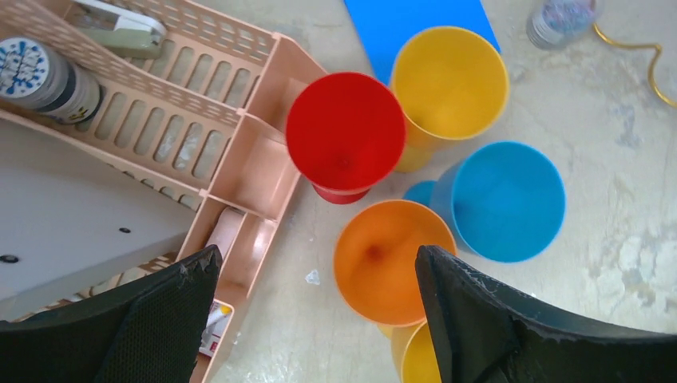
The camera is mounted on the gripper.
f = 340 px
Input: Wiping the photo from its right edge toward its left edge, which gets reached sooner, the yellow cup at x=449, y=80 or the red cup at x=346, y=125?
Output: the yellow cup
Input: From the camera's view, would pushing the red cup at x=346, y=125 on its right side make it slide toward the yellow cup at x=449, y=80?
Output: no
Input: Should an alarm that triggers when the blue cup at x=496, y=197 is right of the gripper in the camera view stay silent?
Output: no
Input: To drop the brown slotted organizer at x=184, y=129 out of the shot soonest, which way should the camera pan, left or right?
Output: right
